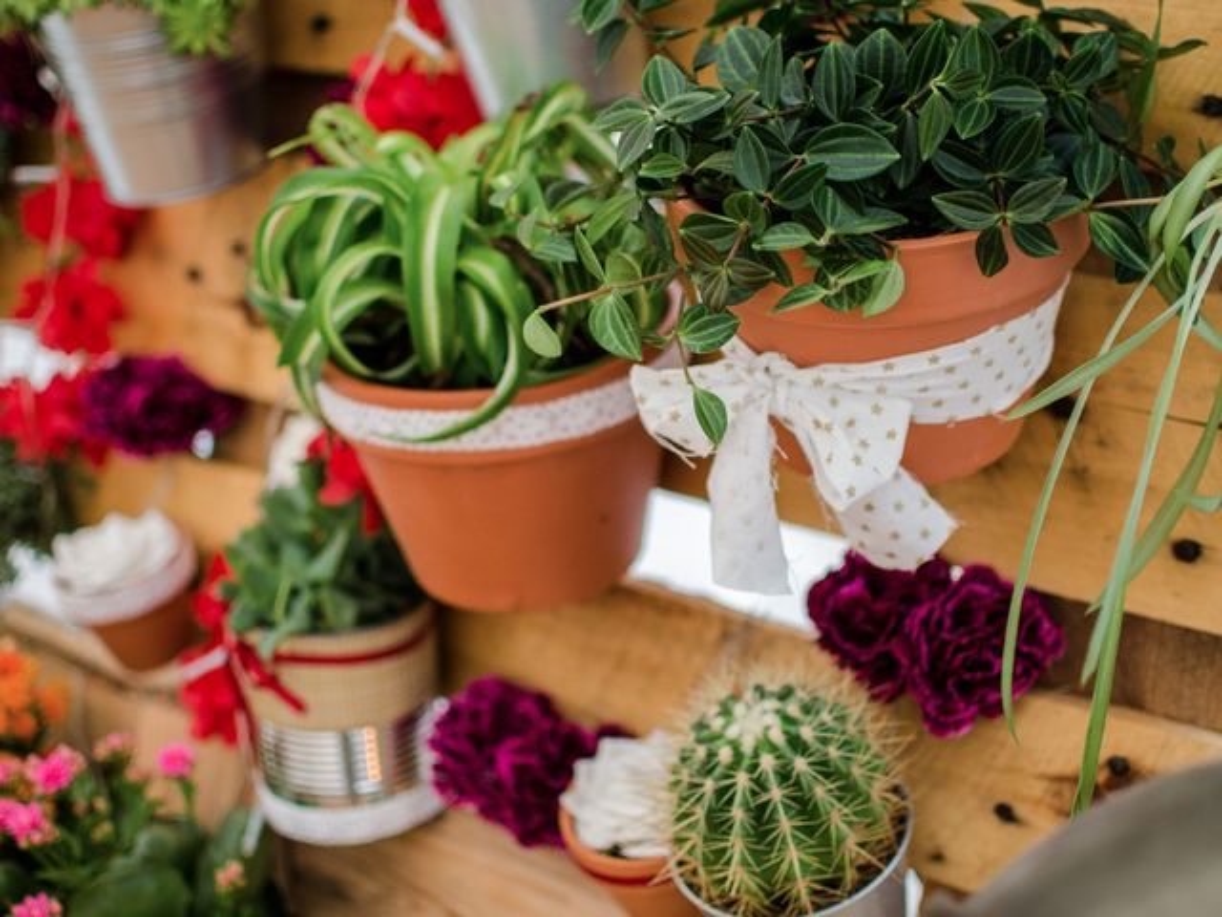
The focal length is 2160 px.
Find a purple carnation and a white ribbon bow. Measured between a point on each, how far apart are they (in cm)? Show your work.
Purple carnation: at (508, 757), depth ≈ 93.9 cm
White ribbon bow: at (835, 440), depth ≈ 75.4 cm
Difference across the image ≈ 18.4 cm
Depth difference = 93.9 − 75.4 = 18.5 cm
Distance = √(difference across the image² + depth difference²) = √(18.4² + 18.5²) = 26.1 cm
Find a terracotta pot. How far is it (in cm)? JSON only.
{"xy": [917, 327], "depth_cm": 73.1}
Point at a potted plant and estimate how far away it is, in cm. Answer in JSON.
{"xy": [457, 335], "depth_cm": 83.1}
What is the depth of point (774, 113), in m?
0.711
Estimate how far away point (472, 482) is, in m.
0.843
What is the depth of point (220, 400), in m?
1.132
